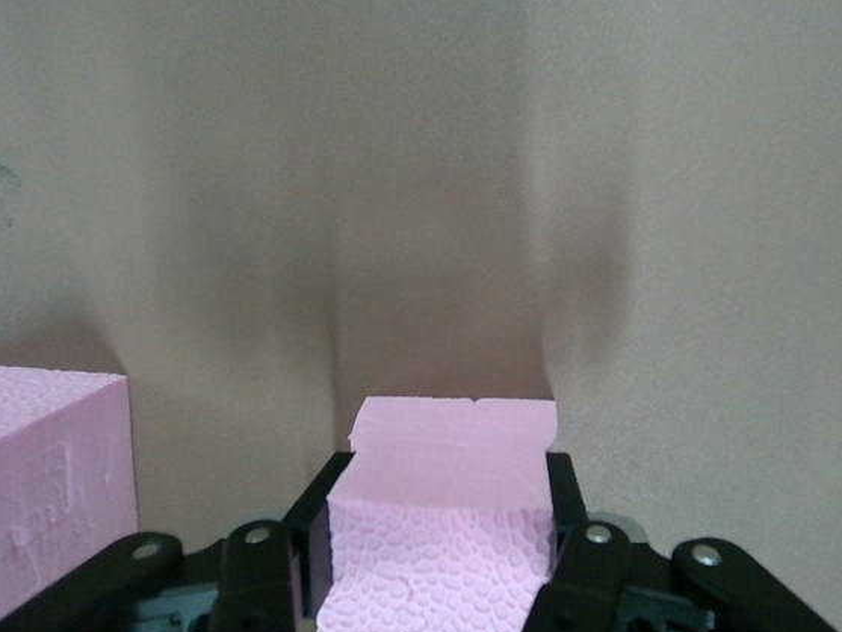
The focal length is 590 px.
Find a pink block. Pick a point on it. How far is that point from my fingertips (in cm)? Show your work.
Where the fingertips would meet: pixel (448, 504), depth ≈ 16.4 cm
Pink block: pixel (442, 522), depth ≈ 12.4 cm
Forward = object depth - fingertip depth = 12.4 - 16.4 = -4.0 cm
Right of the fingertips ≈ 0.1 cm
Down from the fingertips ≈ -1.2 cm
Distance = sqrt(forward^2 + right^2 + down^2) = sqrt((-4.0)^2 + 0.1^2 + (-1.2)^2) = 4.2 cm
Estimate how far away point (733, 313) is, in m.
0.17
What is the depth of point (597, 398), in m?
0.18
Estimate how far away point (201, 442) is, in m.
0.19
